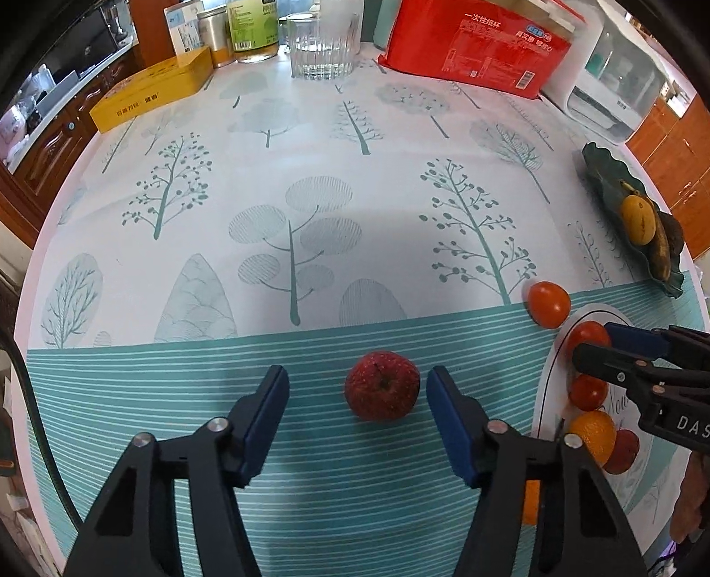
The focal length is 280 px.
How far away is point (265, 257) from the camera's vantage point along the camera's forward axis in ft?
0.505

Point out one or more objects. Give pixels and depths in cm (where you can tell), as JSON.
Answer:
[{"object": "red lychee", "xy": [381, 386], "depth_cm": 10.5}, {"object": "red package", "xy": [475, 46]}, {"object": "tabletop", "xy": [311, 177], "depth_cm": 18.2}, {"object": "yellow box", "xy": [152, 98]}, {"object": "drinking glass", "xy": [321, 46]}]

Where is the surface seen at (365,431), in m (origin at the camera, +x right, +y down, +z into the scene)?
(0.005, 0.069, 0.121)

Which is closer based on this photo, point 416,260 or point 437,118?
point 416,260

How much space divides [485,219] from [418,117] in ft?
0.431

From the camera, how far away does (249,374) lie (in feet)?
0.418

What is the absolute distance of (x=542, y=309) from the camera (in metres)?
0.137

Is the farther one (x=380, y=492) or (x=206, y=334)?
(x=206, y=334)

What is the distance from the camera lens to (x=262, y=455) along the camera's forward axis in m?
0.073

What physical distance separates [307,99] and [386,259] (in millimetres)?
200

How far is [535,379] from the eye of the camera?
0.446 ft

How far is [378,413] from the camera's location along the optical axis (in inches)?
4.15

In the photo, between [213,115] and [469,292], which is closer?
[469,292]

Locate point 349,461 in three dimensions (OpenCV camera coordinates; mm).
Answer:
(-3, 83, 114)

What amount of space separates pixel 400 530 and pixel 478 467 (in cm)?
8.4

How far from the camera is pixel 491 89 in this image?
29.9 cm

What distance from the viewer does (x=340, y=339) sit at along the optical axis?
0.138 m

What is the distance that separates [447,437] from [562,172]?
1.027 feet
